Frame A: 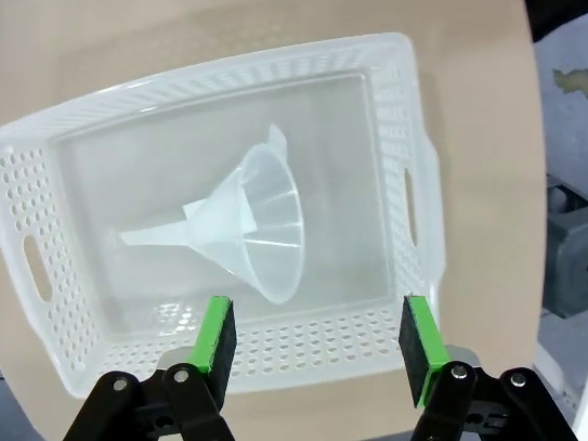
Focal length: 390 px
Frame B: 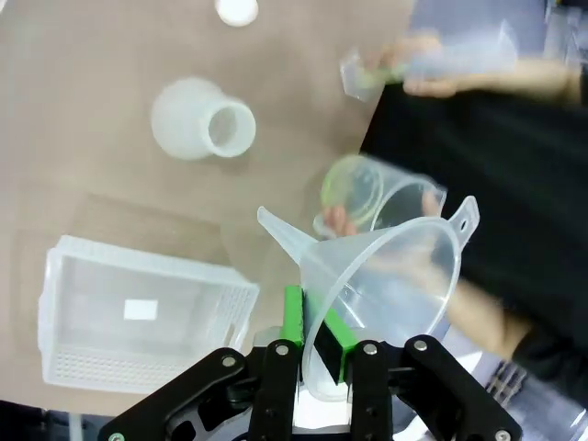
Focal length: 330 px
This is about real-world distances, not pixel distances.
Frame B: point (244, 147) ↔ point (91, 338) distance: 38 cm
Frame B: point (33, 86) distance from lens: 28 cm
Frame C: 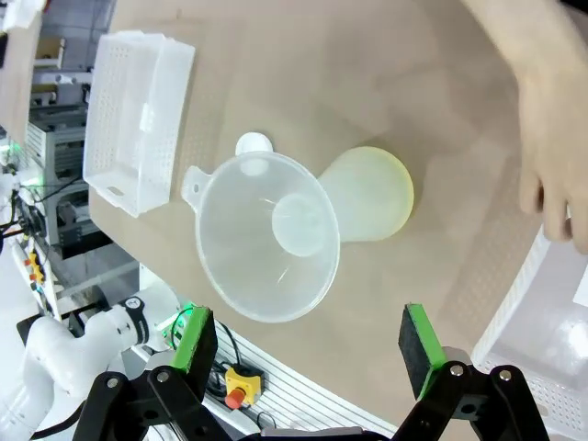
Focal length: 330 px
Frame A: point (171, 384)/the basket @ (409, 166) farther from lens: The basket @ (409, 166)
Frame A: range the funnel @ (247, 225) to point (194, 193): 5 cm
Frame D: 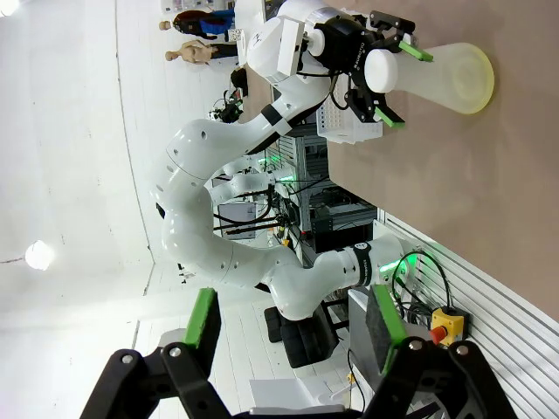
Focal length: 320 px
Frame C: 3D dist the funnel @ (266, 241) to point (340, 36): 26 cm
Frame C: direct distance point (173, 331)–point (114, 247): 193 cm
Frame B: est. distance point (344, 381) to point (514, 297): 40 cm
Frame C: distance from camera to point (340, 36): 34 cm
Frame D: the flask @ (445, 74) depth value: 32 cm
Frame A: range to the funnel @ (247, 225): 30 cm
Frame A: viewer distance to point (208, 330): 13 cm
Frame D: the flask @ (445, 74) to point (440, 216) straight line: 26 cm
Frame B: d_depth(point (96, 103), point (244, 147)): 5 cm
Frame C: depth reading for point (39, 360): 52 cm
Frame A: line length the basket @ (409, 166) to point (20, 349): 42 cm
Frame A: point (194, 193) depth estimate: 29 cm
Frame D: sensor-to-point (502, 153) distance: 35 cm
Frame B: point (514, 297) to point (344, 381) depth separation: 28 cm
